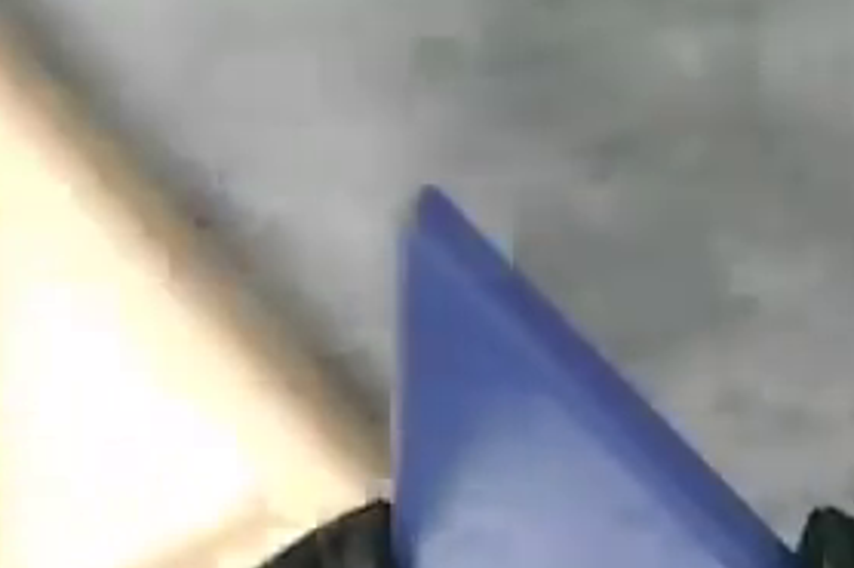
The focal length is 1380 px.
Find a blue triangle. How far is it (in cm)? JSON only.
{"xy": [536, 517], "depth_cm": 11.5}
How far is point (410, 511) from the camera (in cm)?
11.6
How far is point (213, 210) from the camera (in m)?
0.14
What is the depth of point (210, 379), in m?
0.14
